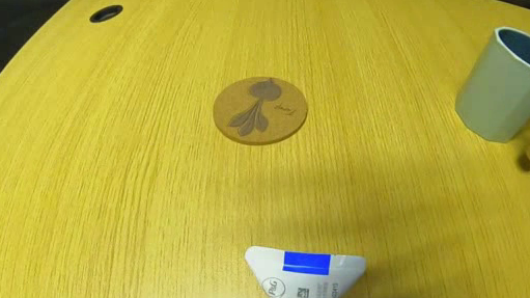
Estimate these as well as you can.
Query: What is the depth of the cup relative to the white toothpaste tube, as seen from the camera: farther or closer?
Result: farther
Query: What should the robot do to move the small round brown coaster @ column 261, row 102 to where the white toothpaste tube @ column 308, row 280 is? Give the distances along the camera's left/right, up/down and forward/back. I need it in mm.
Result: right 35, down 111 and back 122
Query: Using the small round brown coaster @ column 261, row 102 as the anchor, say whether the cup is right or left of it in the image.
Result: right
